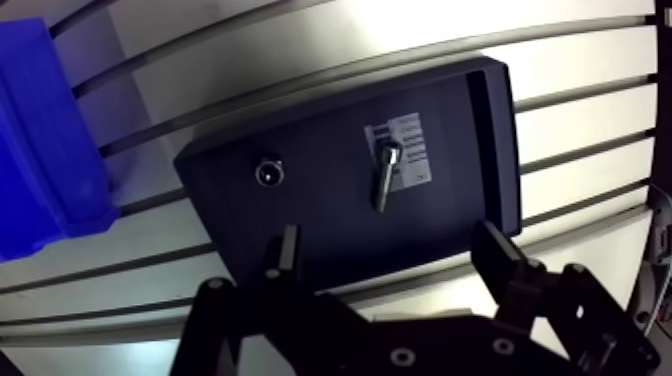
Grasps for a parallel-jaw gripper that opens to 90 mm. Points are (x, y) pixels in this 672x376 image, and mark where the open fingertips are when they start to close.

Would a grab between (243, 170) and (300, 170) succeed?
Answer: Yes

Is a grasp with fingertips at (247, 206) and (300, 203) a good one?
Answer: No

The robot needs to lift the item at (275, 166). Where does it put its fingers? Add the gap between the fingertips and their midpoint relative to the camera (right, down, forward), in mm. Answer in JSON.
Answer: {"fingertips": [[242, 159], [300, 175]], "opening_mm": 39, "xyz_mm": [-33, -16, 248]}

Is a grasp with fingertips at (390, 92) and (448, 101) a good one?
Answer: No

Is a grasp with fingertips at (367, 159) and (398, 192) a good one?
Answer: No

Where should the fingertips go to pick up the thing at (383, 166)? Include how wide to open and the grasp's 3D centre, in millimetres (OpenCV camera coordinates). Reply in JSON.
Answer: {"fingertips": [[359, 172], [406, 179]], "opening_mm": 32, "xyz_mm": [41, -10, 251]}

